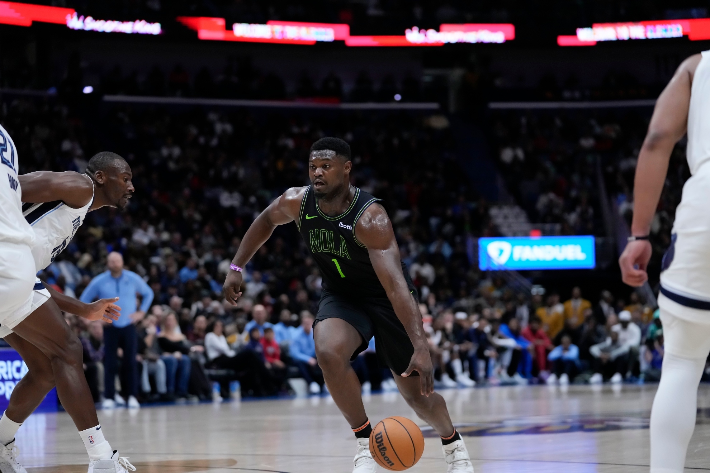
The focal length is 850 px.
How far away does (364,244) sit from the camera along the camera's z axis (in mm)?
5281

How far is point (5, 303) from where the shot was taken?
4672 mm

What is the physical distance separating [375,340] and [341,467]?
94cm

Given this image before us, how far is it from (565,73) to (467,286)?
1269 centimetres

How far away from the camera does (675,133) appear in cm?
335

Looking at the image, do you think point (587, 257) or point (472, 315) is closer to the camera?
point (472, 315)

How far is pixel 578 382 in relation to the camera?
17.6 meters

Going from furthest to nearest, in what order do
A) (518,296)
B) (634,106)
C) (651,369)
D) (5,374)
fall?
(634,106), (518,296), (651,369), (5,374)

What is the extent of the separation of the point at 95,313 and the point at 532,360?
47.0 feet

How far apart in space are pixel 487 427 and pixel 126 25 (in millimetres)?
18852

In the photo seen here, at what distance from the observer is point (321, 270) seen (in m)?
5.91

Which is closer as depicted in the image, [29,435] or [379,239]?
[379,239]

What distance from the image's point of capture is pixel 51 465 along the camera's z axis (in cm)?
621

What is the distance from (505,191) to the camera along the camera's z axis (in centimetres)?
2791

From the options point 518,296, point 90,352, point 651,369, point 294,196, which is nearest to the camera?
point 294,196

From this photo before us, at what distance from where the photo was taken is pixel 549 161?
28.6 m

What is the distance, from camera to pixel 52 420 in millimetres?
10773

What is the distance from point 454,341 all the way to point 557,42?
14.5 metres

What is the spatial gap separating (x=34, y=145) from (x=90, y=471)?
18.4m

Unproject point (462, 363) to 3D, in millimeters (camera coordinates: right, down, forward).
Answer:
(2250, 2664, 17859)

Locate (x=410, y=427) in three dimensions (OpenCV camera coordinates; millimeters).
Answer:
(330, 1147, 5094)

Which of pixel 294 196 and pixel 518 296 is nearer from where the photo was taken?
pixel 294 196

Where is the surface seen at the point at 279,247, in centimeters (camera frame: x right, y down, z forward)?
(-194, 28, 2175)
